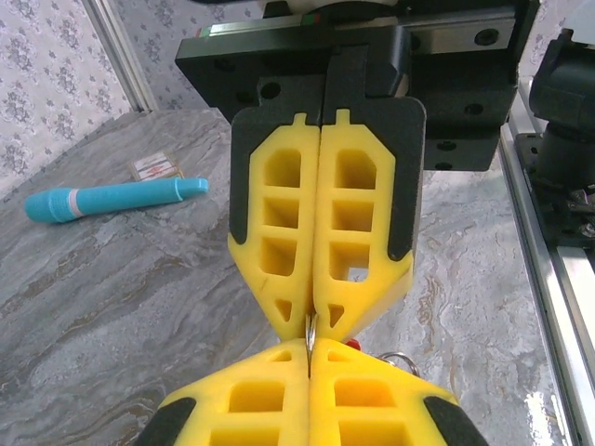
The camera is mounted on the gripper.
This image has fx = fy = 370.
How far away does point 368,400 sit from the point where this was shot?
7.3 cm
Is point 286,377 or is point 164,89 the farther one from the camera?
point 164,89
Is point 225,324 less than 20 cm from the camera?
no
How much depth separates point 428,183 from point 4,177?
14.7 cm
